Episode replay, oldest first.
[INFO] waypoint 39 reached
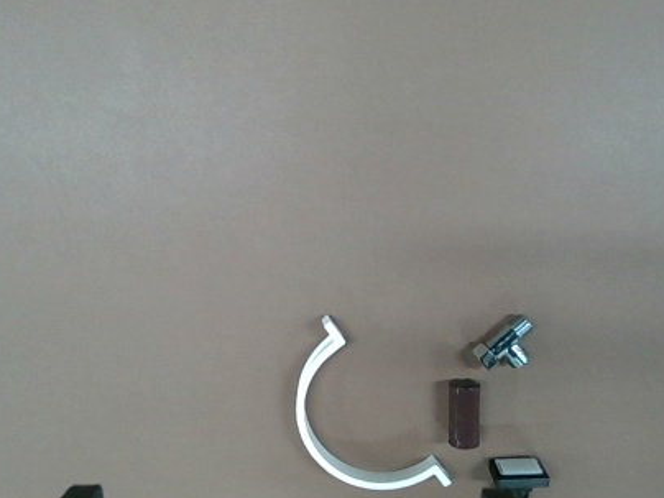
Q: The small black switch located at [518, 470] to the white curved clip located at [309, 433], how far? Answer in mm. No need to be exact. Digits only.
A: 202
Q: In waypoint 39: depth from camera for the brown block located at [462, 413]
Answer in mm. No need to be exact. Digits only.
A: 586
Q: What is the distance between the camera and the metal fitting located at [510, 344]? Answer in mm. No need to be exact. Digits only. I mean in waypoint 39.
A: 587
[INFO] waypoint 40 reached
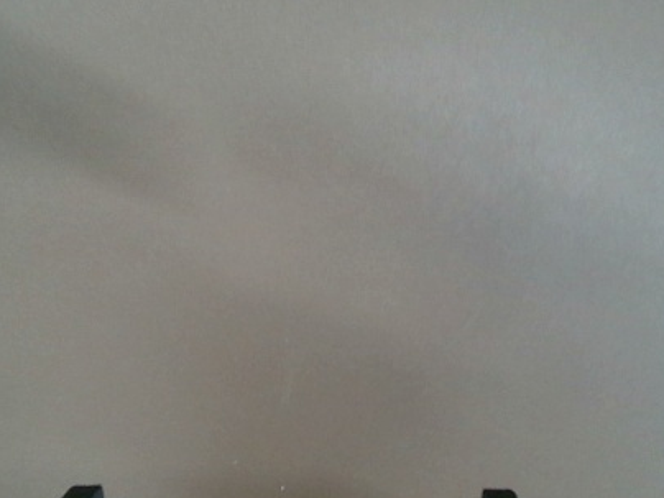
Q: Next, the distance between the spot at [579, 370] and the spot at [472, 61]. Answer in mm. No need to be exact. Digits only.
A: 202
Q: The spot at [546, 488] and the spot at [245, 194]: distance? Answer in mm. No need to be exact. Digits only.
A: 288
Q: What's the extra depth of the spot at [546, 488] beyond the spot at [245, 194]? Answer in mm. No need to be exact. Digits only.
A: 111
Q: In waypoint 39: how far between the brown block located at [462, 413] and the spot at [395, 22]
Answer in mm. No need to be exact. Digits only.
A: 359
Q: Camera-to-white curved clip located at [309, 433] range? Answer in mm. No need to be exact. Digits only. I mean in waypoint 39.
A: 595
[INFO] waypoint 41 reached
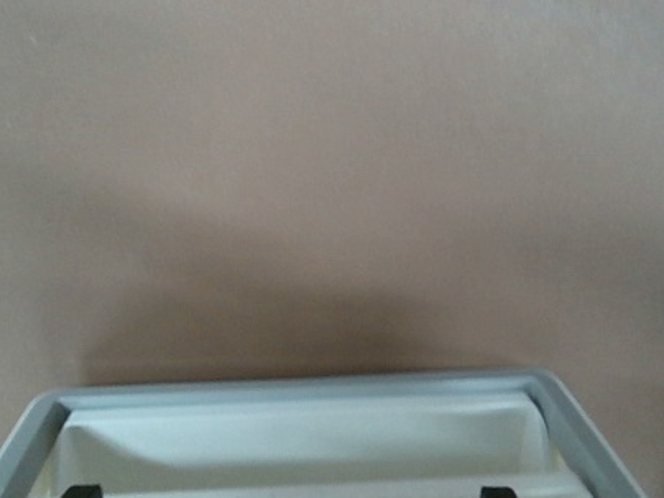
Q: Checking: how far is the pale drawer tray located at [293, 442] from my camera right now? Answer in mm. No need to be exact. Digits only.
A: 342
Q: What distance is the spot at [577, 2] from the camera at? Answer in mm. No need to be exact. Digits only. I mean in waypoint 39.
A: 572
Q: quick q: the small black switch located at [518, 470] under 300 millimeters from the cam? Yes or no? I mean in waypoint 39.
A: no
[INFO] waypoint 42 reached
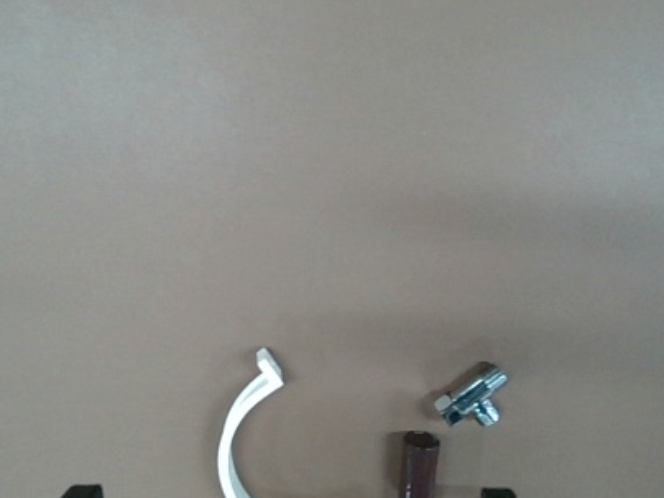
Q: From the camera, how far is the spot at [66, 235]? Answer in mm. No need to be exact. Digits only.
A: 472
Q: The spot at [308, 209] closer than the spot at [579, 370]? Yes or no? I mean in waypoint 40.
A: yes
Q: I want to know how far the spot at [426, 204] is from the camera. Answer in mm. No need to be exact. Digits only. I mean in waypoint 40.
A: 329
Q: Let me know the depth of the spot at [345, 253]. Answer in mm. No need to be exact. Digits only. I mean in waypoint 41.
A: 334
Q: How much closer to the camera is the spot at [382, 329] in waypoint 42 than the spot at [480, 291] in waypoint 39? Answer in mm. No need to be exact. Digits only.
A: 104
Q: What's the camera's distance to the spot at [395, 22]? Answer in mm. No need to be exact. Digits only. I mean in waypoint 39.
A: 570
